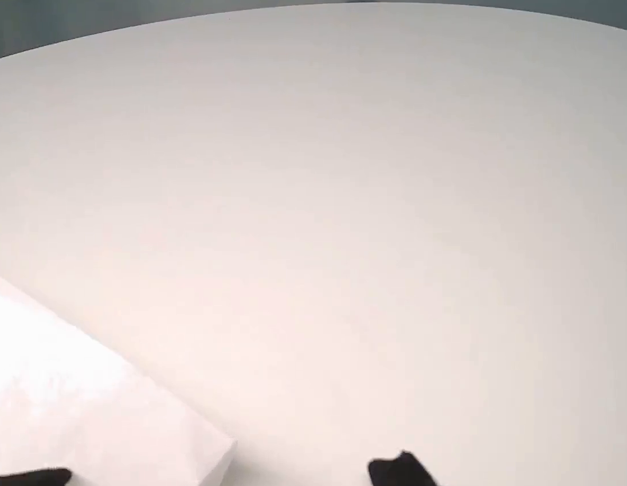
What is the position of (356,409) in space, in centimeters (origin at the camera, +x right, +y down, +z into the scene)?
(1.4, 4.8, 16.1)

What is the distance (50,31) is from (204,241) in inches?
39.95

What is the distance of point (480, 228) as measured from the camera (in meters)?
0.252

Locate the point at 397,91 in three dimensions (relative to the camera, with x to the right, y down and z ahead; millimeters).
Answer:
(62, -111, 432)

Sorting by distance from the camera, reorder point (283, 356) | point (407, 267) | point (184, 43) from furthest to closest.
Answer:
point (184, 43) → point (407, 267) → point (283, 356)

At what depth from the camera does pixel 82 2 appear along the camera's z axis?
100.0cm

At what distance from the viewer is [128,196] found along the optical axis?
29.4cm

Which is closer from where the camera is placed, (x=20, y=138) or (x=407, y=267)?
(x=407, y=267)

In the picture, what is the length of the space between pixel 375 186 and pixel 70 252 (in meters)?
0.153

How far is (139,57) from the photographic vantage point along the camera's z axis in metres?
0.595

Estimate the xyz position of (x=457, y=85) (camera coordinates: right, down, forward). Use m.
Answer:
(0.107, -0.117, 0.440)

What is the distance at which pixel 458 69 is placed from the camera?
48.1 centimetres

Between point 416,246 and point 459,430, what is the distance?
100 mm

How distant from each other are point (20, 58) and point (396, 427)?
0.693 meters

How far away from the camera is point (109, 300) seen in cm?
21.0

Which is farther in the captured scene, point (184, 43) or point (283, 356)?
point (184, 43)

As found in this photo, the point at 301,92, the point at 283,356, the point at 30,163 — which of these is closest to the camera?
the point at 283,356

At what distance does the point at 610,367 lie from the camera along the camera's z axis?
0.175m

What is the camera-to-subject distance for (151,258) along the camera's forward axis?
238 mm

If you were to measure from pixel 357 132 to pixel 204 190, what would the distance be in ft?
0.371

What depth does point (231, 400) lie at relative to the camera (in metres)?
0.163

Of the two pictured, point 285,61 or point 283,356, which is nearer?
point 283,356

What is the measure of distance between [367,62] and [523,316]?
0.364 m
